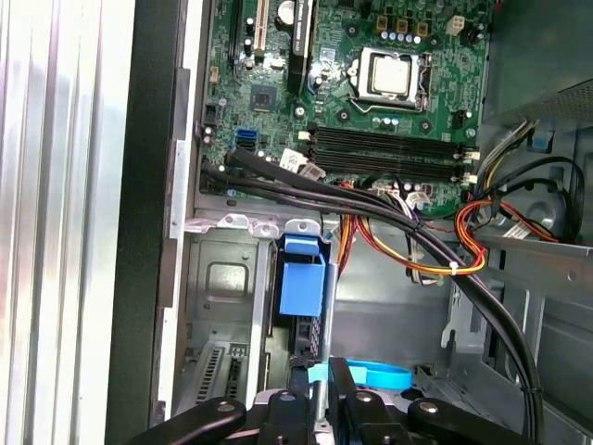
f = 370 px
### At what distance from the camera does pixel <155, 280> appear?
Approximately 15.9 centimetres.

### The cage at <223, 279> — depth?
It's roughly 33.1 centimetres from the lens.

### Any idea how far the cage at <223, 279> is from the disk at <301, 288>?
Somewhere around 16.5 centimetres.

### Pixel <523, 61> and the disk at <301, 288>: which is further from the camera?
Looks like pixel <523, 61>.

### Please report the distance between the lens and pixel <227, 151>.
Roughly 29.7 centimetres.

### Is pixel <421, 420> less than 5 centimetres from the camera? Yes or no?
no

